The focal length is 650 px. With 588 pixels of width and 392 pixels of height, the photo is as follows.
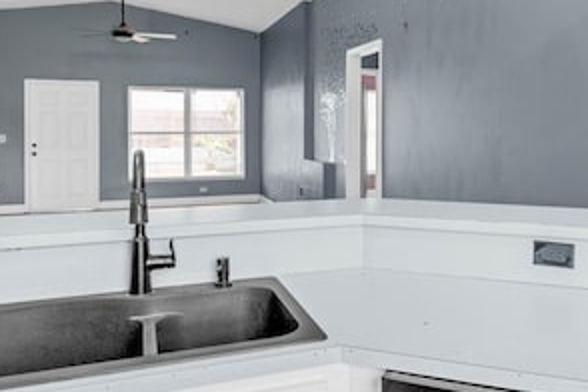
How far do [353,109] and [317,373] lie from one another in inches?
205

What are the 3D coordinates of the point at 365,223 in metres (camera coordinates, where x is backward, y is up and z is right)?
(-1.99, -0.08, 0.22)

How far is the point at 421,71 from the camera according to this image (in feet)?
14.4

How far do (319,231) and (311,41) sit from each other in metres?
6.34

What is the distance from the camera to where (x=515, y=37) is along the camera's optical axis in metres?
3.26

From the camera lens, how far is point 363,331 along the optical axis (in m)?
1.44

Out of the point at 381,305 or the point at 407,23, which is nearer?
the point at 381,305

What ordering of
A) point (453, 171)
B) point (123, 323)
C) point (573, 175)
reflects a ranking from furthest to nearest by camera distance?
point (453, 171) > point (573, 175) > point (123, 323)

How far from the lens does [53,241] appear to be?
1.77m

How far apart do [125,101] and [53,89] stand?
104 cm

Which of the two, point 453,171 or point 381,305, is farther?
point 453,171

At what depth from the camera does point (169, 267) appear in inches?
71.8

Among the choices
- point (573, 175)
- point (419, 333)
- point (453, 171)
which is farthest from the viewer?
point (453, 171)

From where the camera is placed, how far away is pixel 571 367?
1185mm

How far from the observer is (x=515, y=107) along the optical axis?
3299 millimetres

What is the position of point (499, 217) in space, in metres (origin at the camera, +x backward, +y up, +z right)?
(-1.86, -0.06, 0.61)

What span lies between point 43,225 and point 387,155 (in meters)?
3.59

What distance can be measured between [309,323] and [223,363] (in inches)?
9.8

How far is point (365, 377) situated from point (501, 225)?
2.07 ft

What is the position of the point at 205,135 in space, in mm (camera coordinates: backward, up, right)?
(-11505, 1072, -1451)

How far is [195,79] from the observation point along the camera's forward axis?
36.7 feet

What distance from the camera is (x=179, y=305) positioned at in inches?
69.4

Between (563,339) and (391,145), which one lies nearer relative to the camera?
(563,339)
